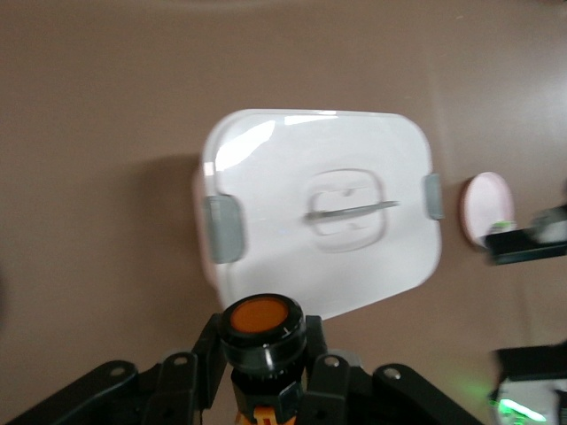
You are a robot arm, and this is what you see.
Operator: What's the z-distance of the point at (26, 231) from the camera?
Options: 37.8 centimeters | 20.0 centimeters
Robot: 37.8 centimeters
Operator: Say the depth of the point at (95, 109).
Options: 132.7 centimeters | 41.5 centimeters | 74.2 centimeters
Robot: 41.5 centimeters
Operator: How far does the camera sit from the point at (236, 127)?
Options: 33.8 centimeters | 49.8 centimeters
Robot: 33.8 centimeters
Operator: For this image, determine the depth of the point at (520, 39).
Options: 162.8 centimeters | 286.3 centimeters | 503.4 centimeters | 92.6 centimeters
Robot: 92.6 centimeters
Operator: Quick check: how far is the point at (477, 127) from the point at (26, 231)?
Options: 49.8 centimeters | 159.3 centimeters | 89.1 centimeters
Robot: 89.1 centimeters
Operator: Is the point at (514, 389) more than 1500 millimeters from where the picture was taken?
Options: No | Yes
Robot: No
